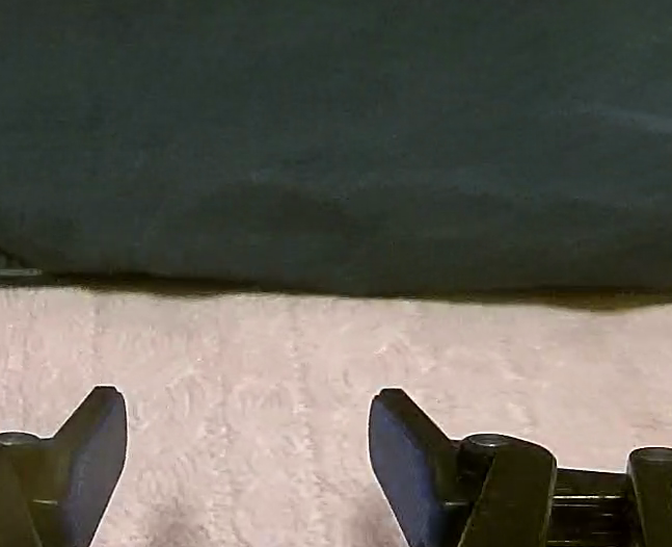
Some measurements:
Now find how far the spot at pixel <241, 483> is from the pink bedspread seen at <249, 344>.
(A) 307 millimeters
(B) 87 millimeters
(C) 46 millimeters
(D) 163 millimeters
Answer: C
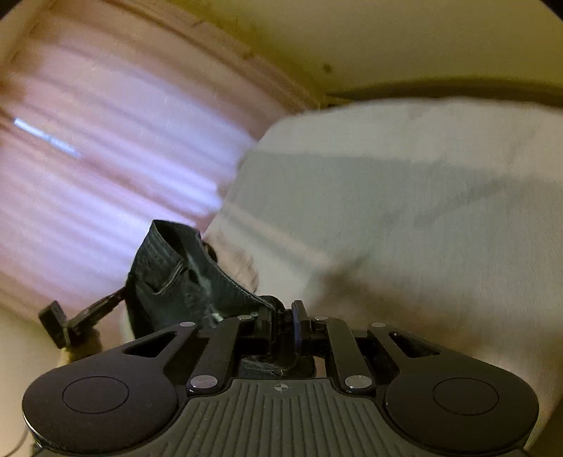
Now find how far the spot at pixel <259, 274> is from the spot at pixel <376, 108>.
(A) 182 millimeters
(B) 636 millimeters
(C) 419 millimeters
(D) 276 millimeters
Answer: B
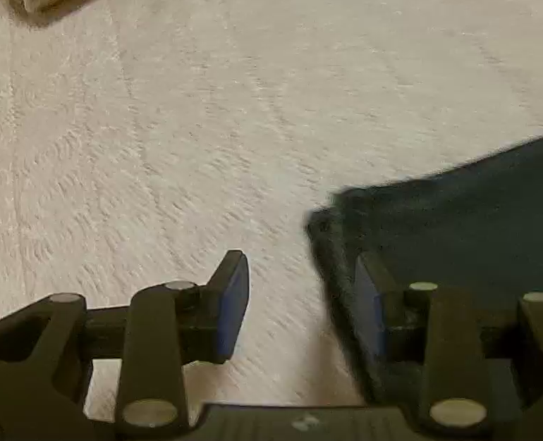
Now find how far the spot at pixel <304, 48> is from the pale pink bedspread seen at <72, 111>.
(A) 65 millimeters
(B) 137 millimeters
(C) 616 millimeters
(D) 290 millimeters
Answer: B
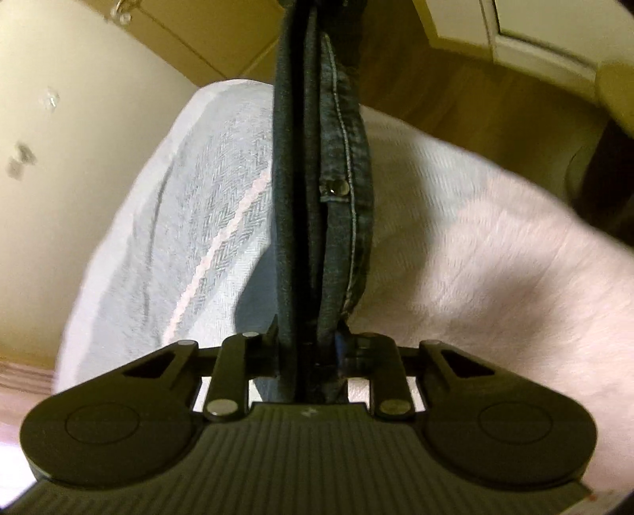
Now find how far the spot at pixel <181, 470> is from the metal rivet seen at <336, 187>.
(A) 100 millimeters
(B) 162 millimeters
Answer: A
